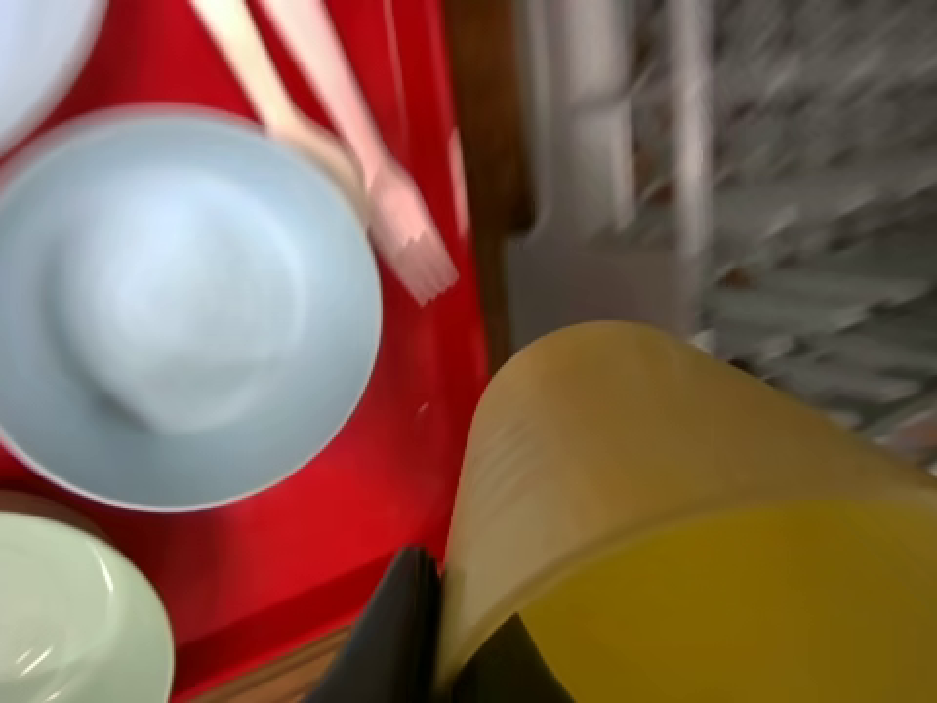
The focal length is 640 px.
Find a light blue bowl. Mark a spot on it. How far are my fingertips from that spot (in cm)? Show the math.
Where the fingertips would meet: at (440, 578), depth: about 9.5 cm
Light blue bowl: at (164, 393), depth: about 22.8 cm
Ahead = object depth - fingertip depth = 22.8 - 9.5 = 13.3 cm
Right of the fingertips: about -10.1 cm
Down from the fingertips: about -1.9 cm
Total distance = sqrt(ahead^2 + right^2 + down^2) = sqrt(13.3^2 + (-10.1)^2 + (-1.9)^2) = 16.8 cm
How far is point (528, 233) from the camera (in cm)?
27.5
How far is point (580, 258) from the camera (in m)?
0.252
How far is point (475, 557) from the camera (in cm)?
7.3
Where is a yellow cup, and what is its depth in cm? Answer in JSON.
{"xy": [768, 578], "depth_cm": 11.4}
